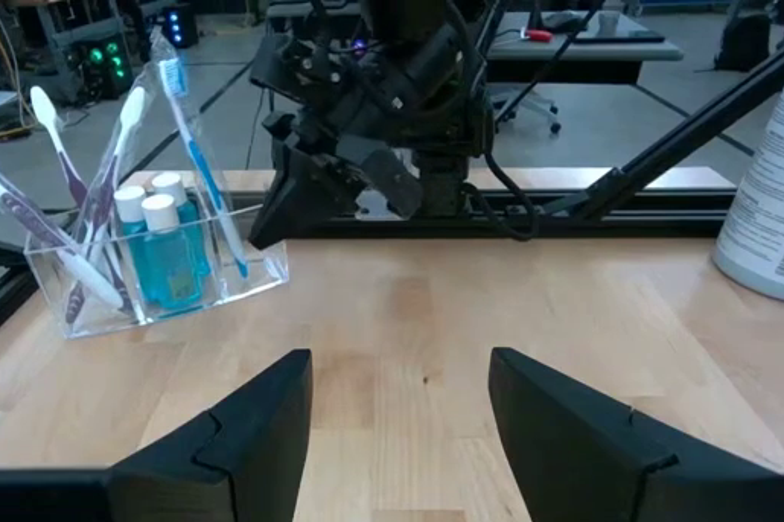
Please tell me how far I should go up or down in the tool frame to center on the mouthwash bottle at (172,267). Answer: Down by 6.7 centimetres.
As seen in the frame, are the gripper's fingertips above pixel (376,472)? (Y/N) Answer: Y.
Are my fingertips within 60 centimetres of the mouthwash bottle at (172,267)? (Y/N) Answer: Y.
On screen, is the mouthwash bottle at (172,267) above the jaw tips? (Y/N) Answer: Y.
